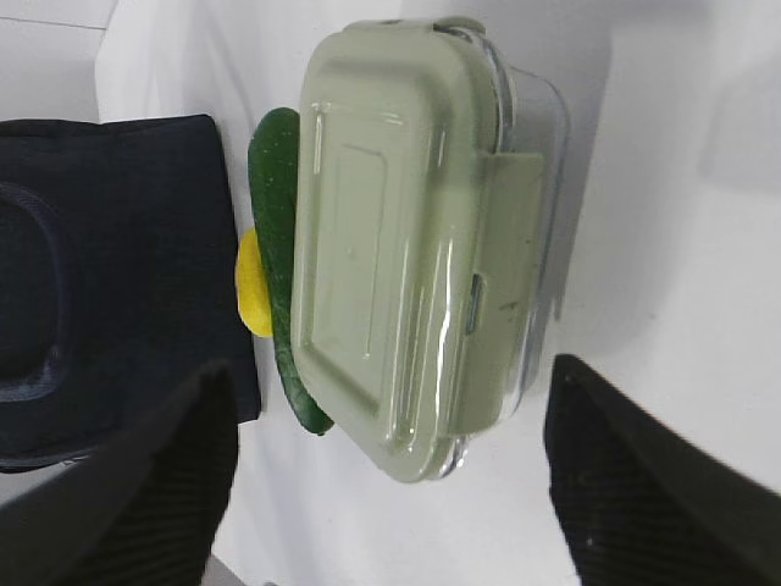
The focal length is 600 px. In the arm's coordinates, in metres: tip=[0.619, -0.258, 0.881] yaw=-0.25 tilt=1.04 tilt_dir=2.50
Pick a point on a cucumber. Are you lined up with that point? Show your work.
Cucumber: pixel (272, 158)
Going straight down, the gripper lands at: (677, 339)
Error right in the image ≈ -0.203 m
Error up in the image ≈ 0.067 m
Image right, in the arm's axes = (cos(yaw), sin(yaw)) = (cos(-0.25), sin(-0.25)) = (0.969, -0.247)
Image up, in the arm's axes = (-sin(yaw), cos(yaw)) = (0.247, 0.969)
Move = error right · image right + error up · image up = -0.203 · (0.969, -0.247) + 0.067 · (0.247, 0.969) = (-0.180, 0.115) m
New position = tip + move = (0.619, -0.258) + (-0.180, 0.115) = (0.439, -0.143) m
Length of the move = √((-0.180)² + 0.115²) = 0.214 m
Lined up (within 0.02 m)? 0.214 ≥ 0.02, so no
